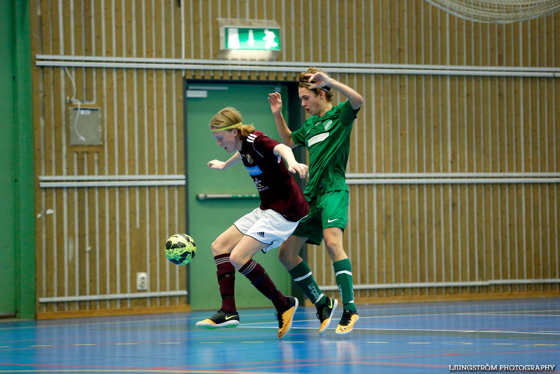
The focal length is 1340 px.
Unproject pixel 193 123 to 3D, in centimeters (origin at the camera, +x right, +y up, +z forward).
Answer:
(-124, 91, 1932)

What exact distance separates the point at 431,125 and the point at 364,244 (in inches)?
86.7

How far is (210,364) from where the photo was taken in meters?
7.64

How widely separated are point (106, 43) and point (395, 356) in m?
11.1

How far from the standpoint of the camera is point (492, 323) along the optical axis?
12.2m

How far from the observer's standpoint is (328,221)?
34.0 ft

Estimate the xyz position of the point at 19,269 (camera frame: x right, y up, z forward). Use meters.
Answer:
(-3.39, -1.08, 17.53)

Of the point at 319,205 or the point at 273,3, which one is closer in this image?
the point at 319,205

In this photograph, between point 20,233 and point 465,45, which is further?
point 465,45

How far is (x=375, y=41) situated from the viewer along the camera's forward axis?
20.3 metres

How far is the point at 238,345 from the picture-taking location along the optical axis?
9.51m

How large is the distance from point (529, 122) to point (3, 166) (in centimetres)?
854

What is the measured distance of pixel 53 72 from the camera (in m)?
17.7

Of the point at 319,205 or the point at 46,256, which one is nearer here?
the point at 319,205

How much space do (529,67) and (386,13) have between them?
2694 mm

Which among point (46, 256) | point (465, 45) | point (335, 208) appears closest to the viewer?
point (335, 208)

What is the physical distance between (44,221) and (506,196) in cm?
762

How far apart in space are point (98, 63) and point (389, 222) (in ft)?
16.9

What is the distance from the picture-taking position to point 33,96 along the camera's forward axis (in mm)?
17501

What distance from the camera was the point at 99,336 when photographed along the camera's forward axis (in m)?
12.1

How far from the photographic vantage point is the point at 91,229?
1783cm

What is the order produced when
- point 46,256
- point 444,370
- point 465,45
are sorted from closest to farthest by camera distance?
point 444,370 < point 46,256 < point 465,45

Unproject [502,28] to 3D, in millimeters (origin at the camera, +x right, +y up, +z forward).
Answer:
(3508, 2501, 21195)
